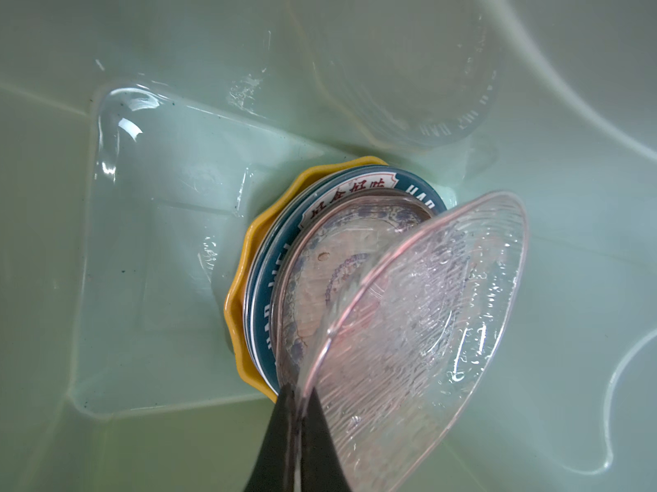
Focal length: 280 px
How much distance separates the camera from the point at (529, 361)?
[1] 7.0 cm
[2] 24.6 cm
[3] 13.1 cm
2
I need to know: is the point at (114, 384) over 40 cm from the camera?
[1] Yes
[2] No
2
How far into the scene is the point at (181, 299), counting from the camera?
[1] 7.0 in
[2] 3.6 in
1
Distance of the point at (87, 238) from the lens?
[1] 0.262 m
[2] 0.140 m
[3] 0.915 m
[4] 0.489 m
2
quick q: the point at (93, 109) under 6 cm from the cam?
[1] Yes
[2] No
2
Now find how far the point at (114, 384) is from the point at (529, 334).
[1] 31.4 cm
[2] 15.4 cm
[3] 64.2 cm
1
